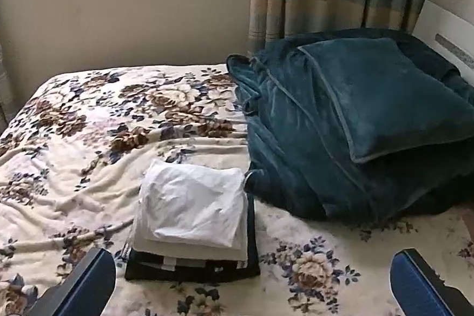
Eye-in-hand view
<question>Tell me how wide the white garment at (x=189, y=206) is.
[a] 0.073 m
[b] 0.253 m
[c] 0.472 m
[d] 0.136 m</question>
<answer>[b]</answer>
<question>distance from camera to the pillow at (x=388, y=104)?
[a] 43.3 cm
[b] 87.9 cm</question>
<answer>[b]</answer>
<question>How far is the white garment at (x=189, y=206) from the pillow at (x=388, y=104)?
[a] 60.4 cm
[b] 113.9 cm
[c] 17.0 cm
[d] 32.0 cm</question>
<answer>[a]</answer>
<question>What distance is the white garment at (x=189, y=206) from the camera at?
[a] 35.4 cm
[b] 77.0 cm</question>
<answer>[b]</answer>
